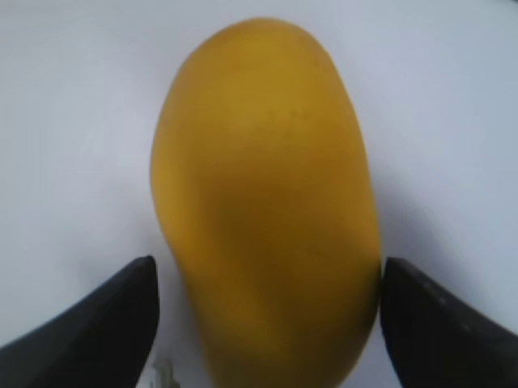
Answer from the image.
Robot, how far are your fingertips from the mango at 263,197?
38 mm
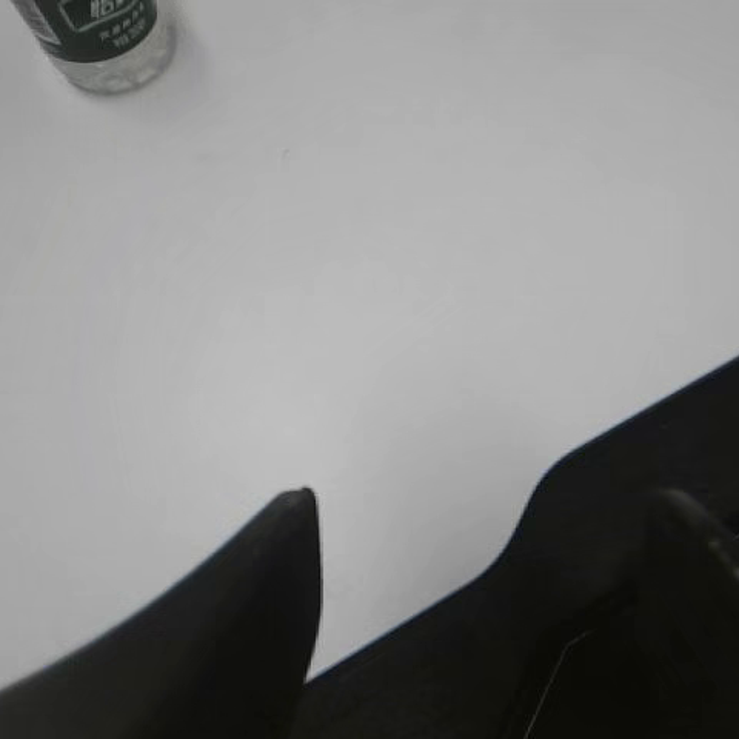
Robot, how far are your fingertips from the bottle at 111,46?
338 mm
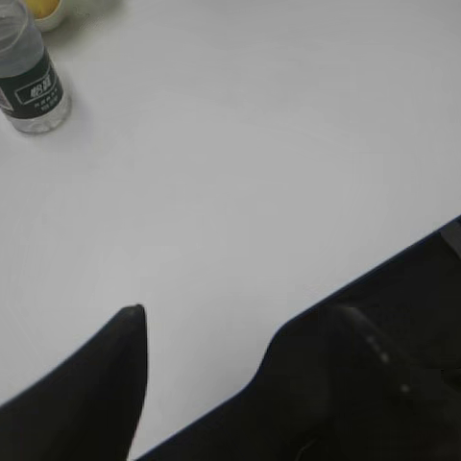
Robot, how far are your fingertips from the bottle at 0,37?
339 mm
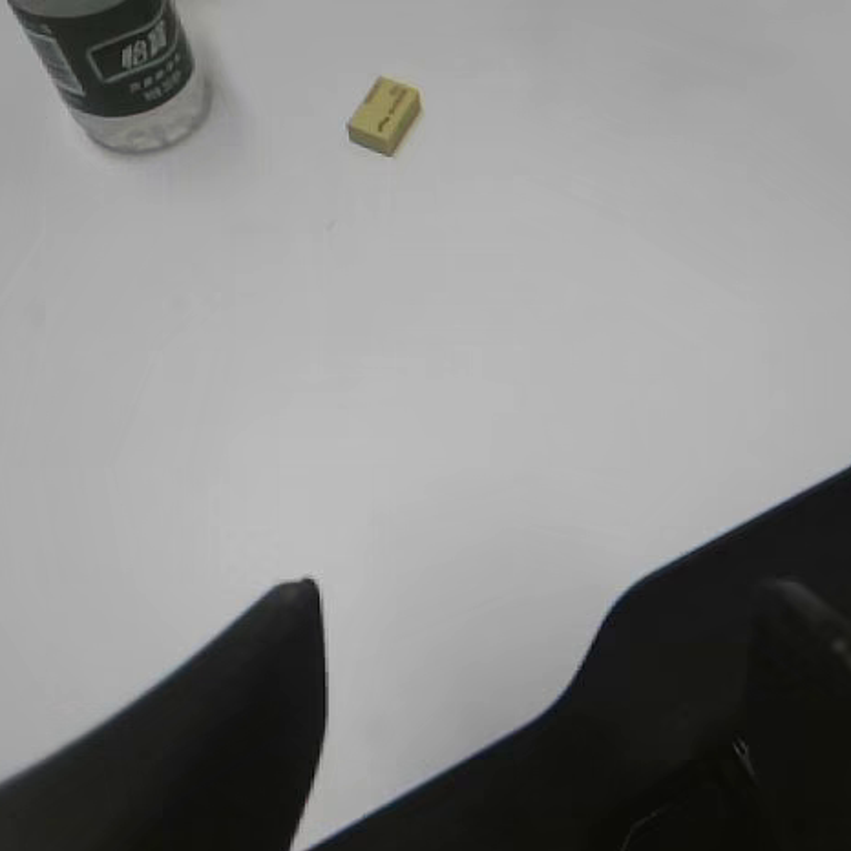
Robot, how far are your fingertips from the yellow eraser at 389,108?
336 mm
